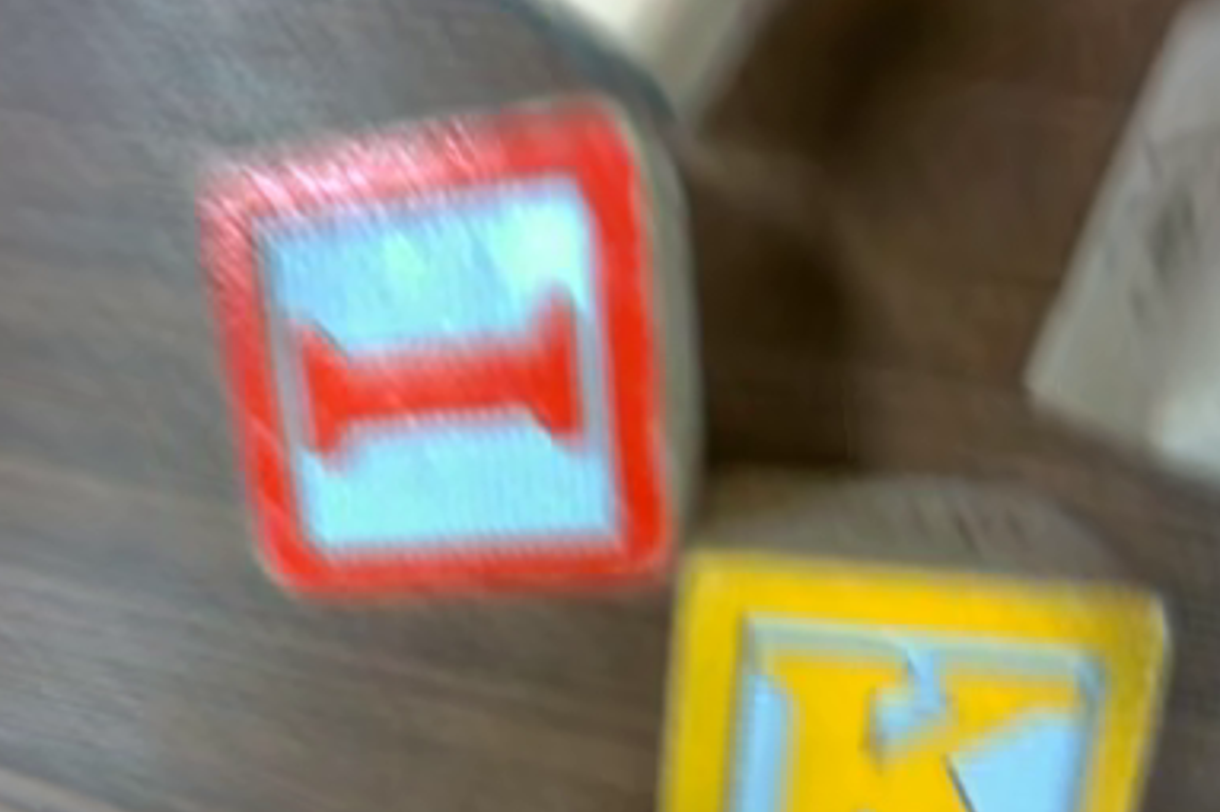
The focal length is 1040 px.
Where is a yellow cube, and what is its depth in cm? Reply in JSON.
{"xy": [915, 708], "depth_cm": 6.7}
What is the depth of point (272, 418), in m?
0.071
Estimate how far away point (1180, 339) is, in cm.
5.9
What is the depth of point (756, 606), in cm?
6.7
